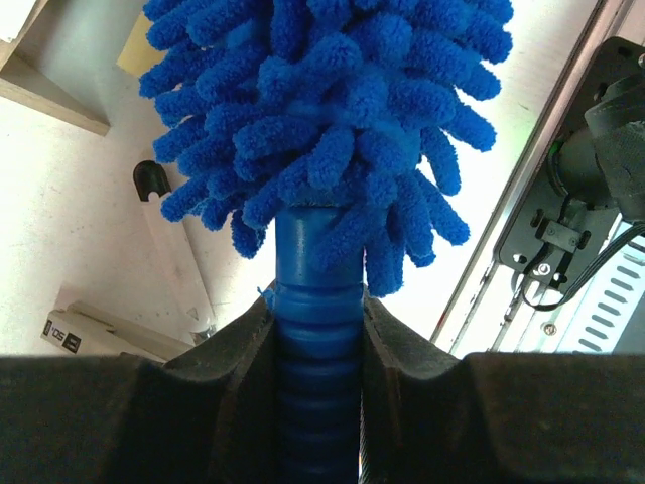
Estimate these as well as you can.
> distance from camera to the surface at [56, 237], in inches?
14.0
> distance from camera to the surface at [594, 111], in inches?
8.5
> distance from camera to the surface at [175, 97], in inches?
4.0
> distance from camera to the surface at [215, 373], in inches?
2.6
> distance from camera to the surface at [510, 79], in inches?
12.7
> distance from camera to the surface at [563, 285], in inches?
12.3
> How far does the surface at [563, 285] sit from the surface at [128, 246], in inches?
14.5
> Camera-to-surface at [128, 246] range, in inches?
13.8
